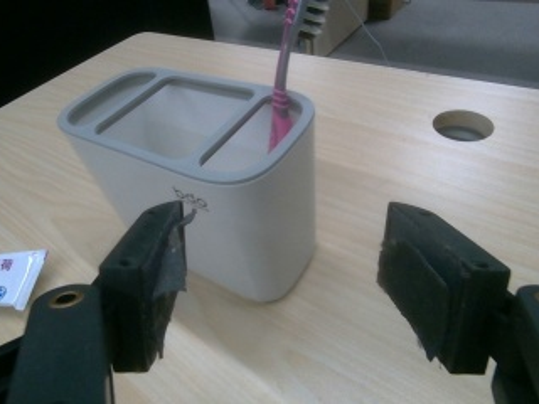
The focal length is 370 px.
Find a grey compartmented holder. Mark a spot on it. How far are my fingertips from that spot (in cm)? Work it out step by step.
Where the fingertips would meet: at (279, 223), depth ≈ 11.2 cm
Grey compartmented holder: at (167, 130), depth ≈ 26.6 cm
Forward = object depth − fingertip depth = 26.6 − 11.2 = 15.4 cm
Right of the fingertips ≈ -6.9 cm
Down from the fingertips ≈ -5.8 cm
Total distance = √(forward² + right² + down²) = √(15.4² + (-6.9)² + (-5.8)²) = 17.8 cm
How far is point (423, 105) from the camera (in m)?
0.36
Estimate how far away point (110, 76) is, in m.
0.52
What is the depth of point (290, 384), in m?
0.20
